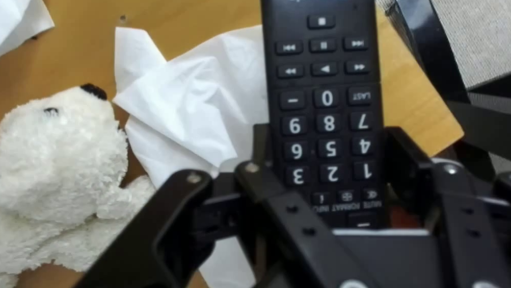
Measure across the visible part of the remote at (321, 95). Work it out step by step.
True span ≈ 4.8 cm
Edges: (268, 99), (380, 92)
Span in the image = √((380 - 268)² + (99 - 92)²) = 112 px
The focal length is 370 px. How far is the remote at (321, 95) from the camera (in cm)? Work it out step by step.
Distance from the camera = focal length × true span / span in the image = 370 × 4.8 / 112 = 15.9 cm
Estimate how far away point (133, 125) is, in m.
0.237
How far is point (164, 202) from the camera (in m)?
0.104
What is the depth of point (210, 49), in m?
0.243
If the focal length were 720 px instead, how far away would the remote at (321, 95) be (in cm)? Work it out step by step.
Distance from the camera = focal length × true span / span in the image = 720 × 4.8 / 112 = 30.9 cm
